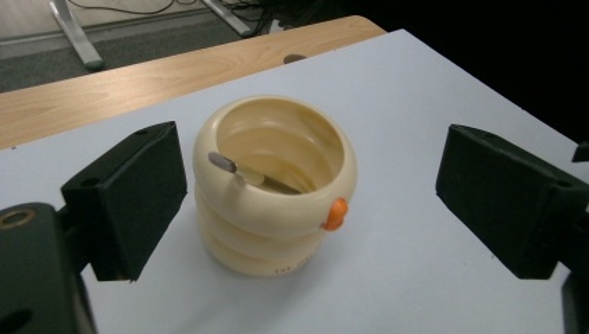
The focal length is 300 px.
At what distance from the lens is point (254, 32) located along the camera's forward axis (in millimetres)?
1720

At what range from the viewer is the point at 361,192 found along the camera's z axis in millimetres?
300

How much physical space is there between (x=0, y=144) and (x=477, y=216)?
0.36 metres

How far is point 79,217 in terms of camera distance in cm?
6.4

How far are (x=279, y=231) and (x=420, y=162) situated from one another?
0.800ft

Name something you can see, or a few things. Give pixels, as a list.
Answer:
- cream ribbed cup (274, 188)
- small metal spatula (239, 170)

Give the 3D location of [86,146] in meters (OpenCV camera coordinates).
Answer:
(-0.183, -0.018, 0.263)

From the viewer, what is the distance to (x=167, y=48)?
1.44 meters

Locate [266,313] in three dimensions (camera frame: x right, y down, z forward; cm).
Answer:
(-2.0, 10.3, 21.2)

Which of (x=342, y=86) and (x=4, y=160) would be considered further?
(x=342, y=86)

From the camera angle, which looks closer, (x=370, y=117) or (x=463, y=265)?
(x=463, y=265)

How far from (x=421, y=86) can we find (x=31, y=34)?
1.58 meters

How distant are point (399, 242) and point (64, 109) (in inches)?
14.06

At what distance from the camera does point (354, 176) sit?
187mm

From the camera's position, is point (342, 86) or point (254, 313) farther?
point (342, 86)

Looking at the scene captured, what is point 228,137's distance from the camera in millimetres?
205

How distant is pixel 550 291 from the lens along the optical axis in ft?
0.92

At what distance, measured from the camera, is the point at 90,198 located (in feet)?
0.20
